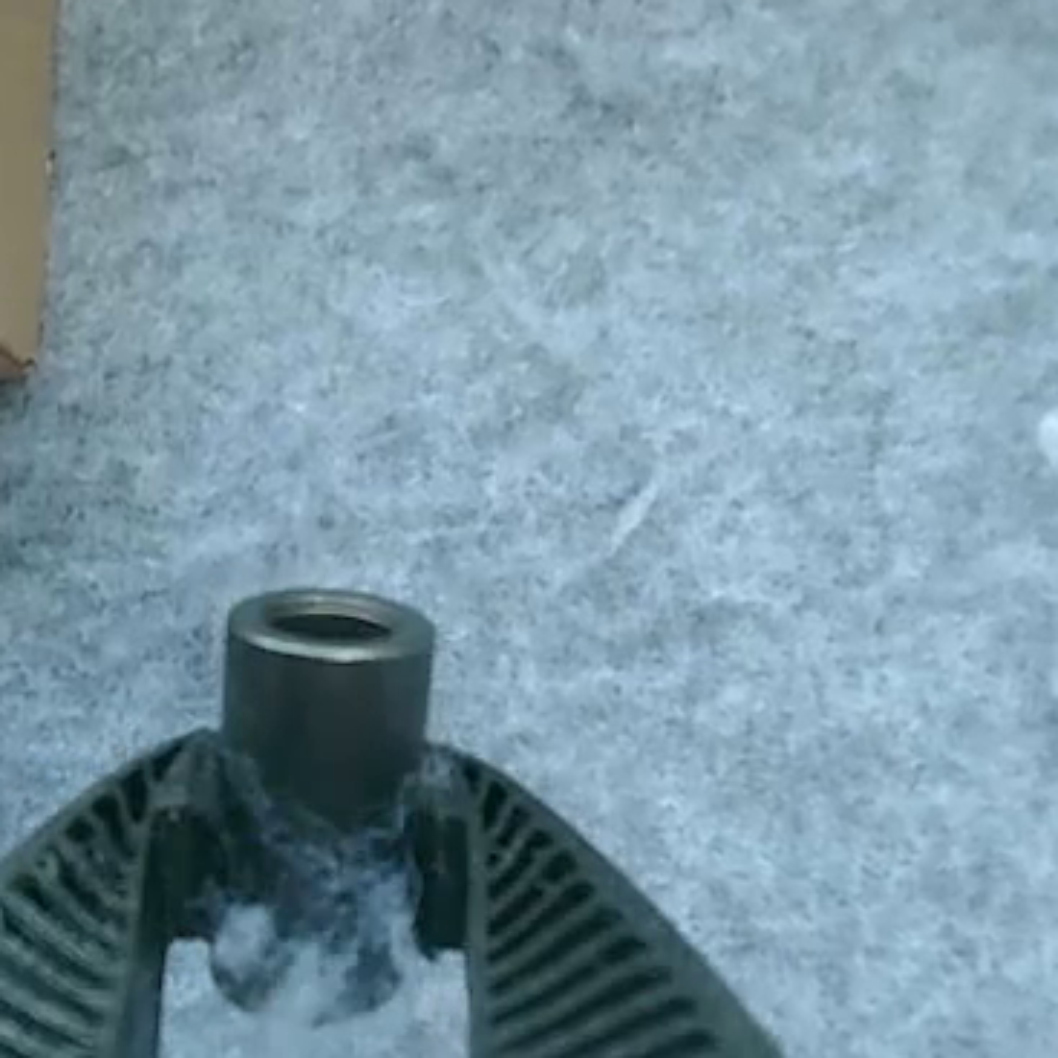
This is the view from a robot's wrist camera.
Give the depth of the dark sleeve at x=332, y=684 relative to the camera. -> 4.2in.
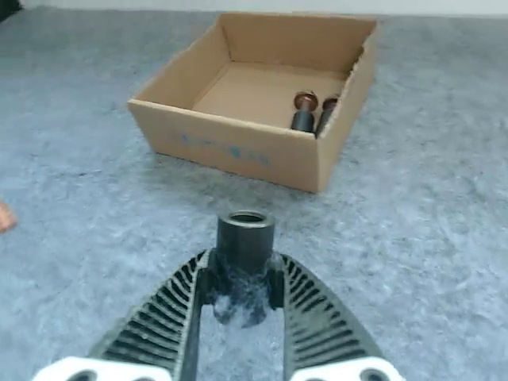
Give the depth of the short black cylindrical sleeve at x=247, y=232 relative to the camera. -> 4.2in.
